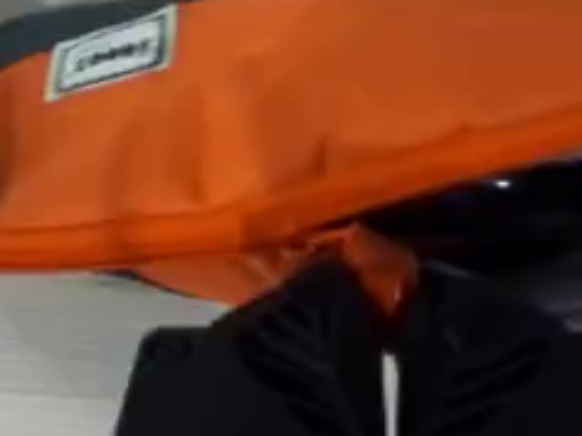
How far into the scene is the bag at [376, 97], counting from the camera?
(a) 35.3 centimetres (b) 20.1 centimetres
b
Give me the range from the camera to pixel [541, 13].
(a) 5.2 centimetres (b) 10.2 centimetres (c) 39.1 centimetres (d) 20.0 centimetres
d
Find the distance between pixel [18, 232] and the camera.
(a) 21.5 centimetres (b) 14.6 centimetres
a
pixel [425, 67] further than 40 centimetres from cam
(a) No (b) Yes
a
Where along the depth axis is pixel [75, 149], counting from the camera?
(a) 140.5 centimetres (b) 76.9 centimetres (c) 42.1 centimetres (d) 23.1 centimetres
d
What is the distance between the camera and pixel [240, 168]?
(a) 11.0 centimetres (b) 3.2 centimetres (c) 20.6 centimetres (d) 5.9 centimetres
c
I want to know how far pixel [156, 163] is from the camera.
(a) 21.9 centimetres (b) 41.2 centimetres
a
How far is pixel [228, 72] from me, looking through this camera?
(a) 5.6 centimetres (b) 11.2 centimetres (c) 22.1 centimetres
c
